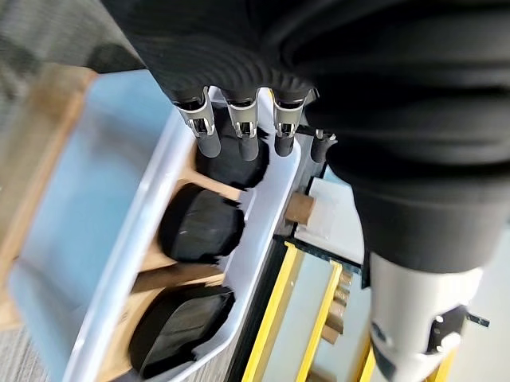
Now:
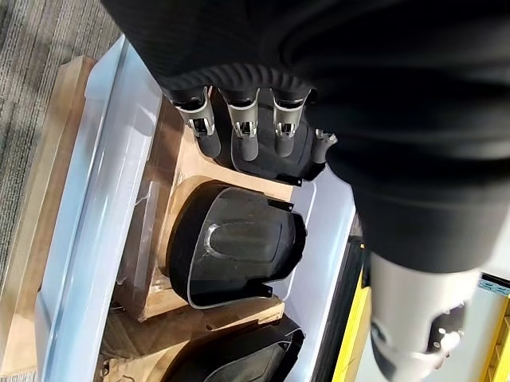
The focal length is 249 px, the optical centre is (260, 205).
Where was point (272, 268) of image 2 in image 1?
[218, 248]
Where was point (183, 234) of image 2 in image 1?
[171, 216]
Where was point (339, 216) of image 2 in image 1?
[269, 216]
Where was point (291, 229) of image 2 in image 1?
[234, 221]
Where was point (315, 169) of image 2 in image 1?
[258, 178]
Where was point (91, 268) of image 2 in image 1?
[138, 230]
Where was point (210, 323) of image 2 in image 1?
[177, 279]
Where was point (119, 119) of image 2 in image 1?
[166, 148]
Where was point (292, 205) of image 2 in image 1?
[239, 204]
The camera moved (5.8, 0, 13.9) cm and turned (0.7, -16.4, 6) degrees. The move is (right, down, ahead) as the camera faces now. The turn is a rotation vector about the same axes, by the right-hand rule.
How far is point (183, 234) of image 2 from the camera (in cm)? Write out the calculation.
Match in image 1: (171, 216)
Lens distortion: small
With the camera's turn undone = (171, 216) rotated by (-0.7, 16.4, -6) degrees = (247, 223)
Parallax in x = 247 − 183 = 64 px
Pixels from centre = 247 − 260 = -13 px
Depth = (focal length × move right − pixels from centre × move ahead) / parallax = (249 × 5.8 − (-13) × 13.9) / 64 = (1444.2 − (-180.7)) / 64 = 1624.9 / 64 = 25.4 cm
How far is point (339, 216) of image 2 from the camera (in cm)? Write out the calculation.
Match in image 1: (269, 216)
Lens distortion: small
With the camera's turn undone = (269, 216) rotated by (-0.7, 16.4, -6) degrees = (344, 215)
Parallax in x = 344 − 339 = 5 px, too small to triangulate
Depth by eye ≈ 44.6 cm
